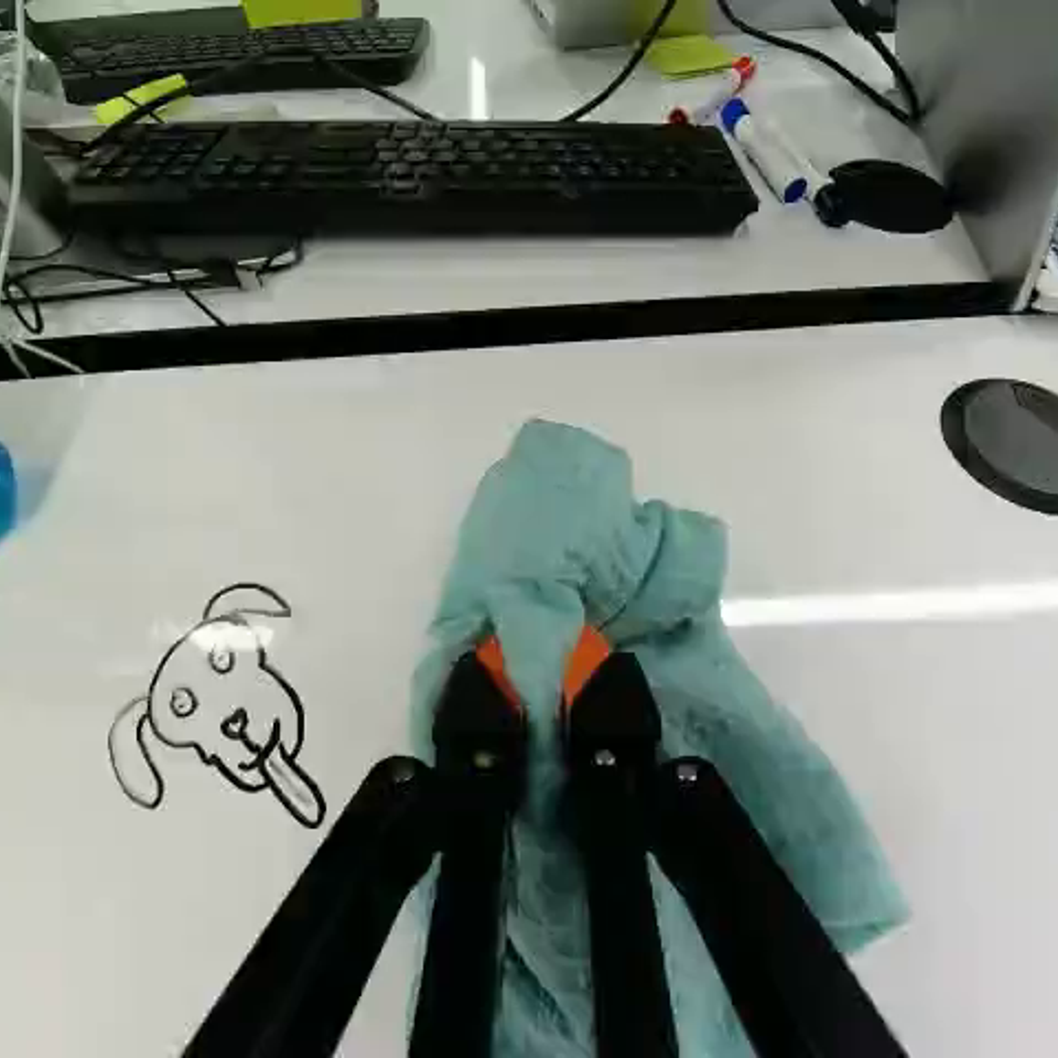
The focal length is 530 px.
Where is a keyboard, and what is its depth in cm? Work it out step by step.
Pixel: (408, 179)
Edges: (73, 177), (743, 177)
Size in pixels = 743 - 73 = 670 px
True size ~ 42.4 cm
Distance from the camera = focal length * true size / size in pixels = 530 * 42.4 / 670 = 33.5 cm
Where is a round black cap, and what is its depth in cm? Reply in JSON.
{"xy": [1028, 444], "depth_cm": 27.2}
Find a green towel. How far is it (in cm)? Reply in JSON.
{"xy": [578, 519], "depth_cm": 16.6}
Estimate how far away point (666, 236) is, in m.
0.348
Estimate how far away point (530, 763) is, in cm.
12.7
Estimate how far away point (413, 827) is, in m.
0.117
